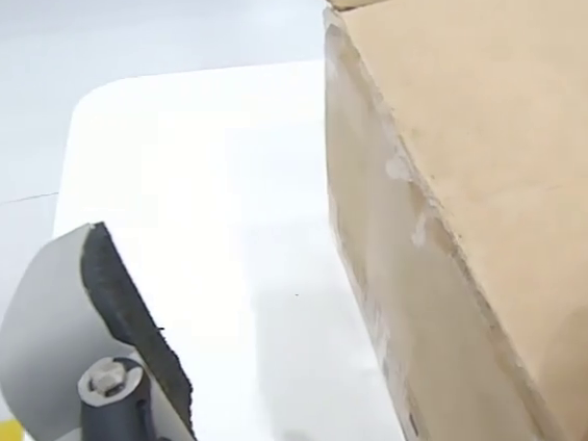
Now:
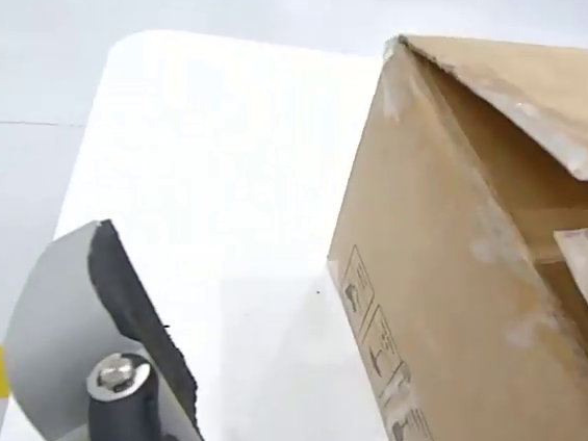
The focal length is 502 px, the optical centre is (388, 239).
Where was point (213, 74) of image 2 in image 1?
[171, 110]
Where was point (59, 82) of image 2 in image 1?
[64, 150]
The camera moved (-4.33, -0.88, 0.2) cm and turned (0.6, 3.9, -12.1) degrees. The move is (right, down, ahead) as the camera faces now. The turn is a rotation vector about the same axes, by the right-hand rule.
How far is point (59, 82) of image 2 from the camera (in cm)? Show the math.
Match in image 1: (64, 150)
Lens distortion: too large to triangulate
Depth by eye ≈ 128.4 cm
